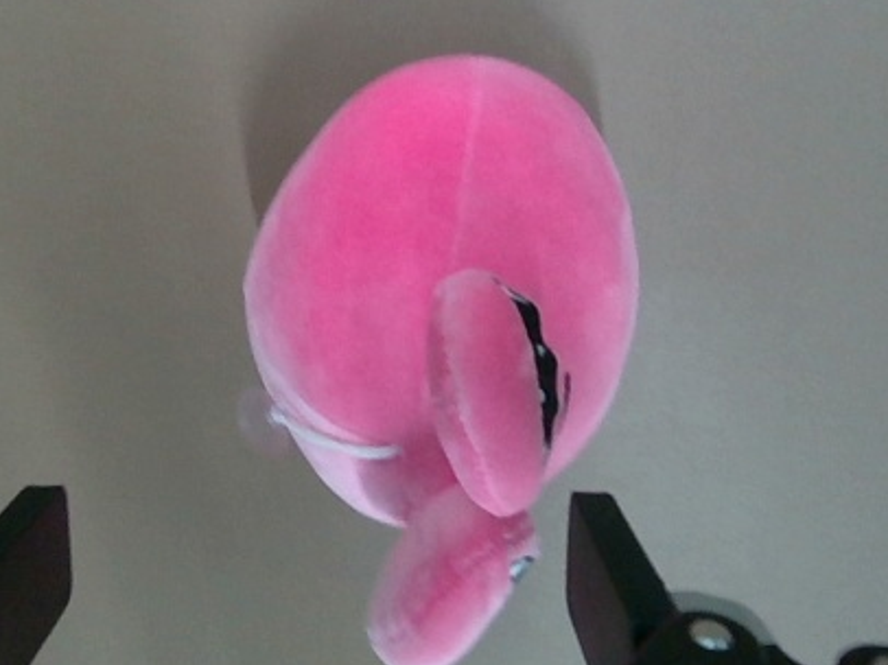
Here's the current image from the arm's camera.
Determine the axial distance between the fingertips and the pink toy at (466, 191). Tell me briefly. I'd say 0.11 m.
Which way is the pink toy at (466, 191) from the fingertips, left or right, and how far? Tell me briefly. Looks like 0.04 m to the right.
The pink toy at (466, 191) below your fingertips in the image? No.
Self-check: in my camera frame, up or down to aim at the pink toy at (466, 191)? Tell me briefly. That's a move up.
